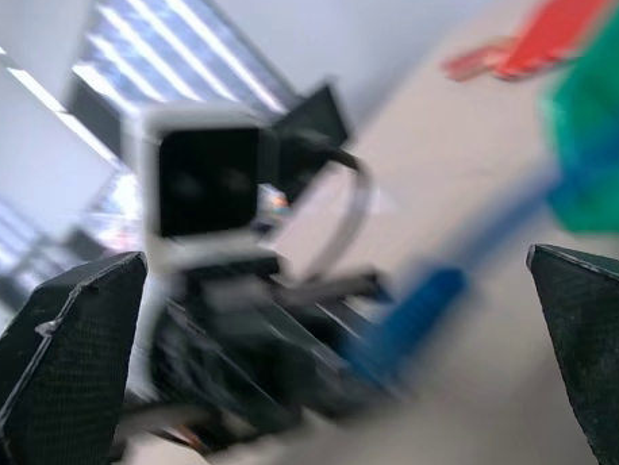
Operator: distance camera the point at (249, 233)
A. 5.4 cm
B. 39.9 cm
C. 10.6 cm
D. 20.5 cm
Robot: D
Operator: Need depth of the point at (493, 79) from the camera.
A. 112.9 cm
B. 52.4 cm
Robot: B
Operator: Would the point at (145, 235) be more than 9 cm from the camera in this shot?
A. Yes
B. No
Robot: A
Operator: How far does the point at (14, 350) lie from the point of view of this shot?
A. 6.2 cm
B. 28.3 cm
C. 17.1 cm
D. 10.3 cm
Robot: A
Operator: closest to cam between the point at (169, 111) and the point at (571, 360)?
A. the point at (571, 360)
B. the point at (169, 111)
Robot: A
Operator: Guess how far the point at (142, 414) is from the lens.
A. 9.8 cm
B. 17.0 cm
Robot: B
